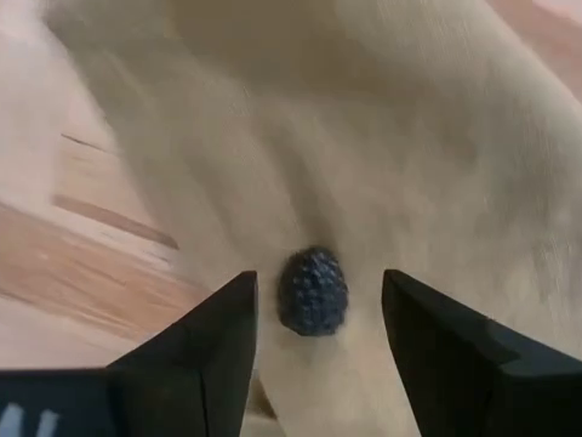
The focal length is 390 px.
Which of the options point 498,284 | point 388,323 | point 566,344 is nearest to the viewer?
point 388,323

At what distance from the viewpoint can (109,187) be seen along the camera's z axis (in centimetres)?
12.4

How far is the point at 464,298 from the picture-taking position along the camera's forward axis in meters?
0.119

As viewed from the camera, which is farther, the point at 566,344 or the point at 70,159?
the point at 566,344

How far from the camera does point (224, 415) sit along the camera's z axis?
0.071 m

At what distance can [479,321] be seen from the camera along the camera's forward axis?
2.90 inches

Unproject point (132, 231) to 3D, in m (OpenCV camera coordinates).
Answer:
(-0.053, 0.004, 0.130)

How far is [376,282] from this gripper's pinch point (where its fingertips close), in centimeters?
1.8

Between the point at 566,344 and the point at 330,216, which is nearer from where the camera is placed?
the point at 330,216

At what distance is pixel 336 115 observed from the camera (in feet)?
0.355

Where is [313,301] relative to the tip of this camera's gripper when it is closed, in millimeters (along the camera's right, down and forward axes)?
(-3, 6, 7)

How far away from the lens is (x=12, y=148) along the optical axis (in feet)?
0.390

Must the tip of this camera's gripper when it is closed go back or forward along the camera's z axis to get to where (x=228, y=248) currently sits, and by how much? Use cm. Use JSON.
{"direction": "forward", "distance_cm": 1.8}

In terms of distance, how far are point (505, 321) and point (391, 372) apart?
0.046m

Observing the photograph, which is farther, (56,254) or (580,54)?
(56,254)

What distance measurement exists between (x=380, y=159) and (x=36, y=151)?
10.4 centimetres

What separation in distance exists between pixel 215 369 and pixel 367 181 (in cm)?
6.7

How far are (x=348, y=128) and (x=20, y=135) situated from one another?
9.8cm

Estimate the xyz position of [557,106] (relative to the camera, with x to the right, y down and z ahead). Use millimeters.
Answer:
(74, -31, 109)

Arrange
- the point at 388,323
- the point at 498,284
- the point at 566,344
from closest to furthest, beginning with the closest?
1. the point at 388,323
2. the point at 498,284
3. the point at 566,344

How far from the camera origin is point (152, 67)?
0.108 meters

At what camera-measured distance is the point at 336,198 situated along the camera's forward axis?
11.0 cm

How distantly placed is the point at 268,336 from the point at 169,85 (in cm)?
8.6

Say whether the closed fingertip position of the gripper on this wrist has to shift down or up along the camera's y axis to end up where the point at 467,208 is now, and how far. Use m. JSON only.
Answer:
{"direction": "up", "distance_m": 0.022}

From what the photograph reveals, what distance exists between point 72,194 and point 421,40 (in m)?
0.114

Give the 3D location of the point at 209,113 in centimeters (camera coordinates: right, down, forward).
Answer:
(-2.3, -2.9, 11.0)

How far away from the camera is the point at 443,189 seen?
11.2cm
